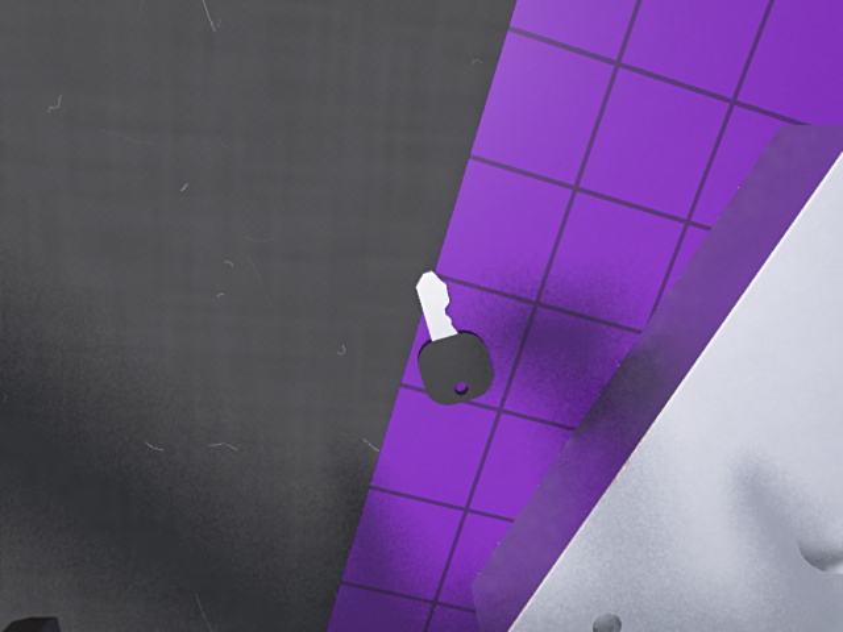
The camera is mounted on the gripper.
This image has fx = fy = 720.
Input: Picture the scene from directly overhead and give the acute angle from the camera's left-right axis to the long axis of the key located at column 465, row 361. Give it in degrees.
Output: about 74°
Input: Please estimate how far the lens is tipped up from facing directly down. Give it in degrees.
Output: about 15°
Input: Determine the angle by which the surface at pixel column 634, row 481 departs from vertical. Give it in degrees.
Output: about 90°
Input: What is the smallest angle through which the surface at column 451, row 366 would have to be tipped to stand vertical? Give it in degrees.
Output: about 90°
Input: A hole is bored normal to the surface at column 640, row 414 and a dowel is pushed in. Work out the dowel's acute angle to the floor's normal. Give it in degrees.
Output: about 90°
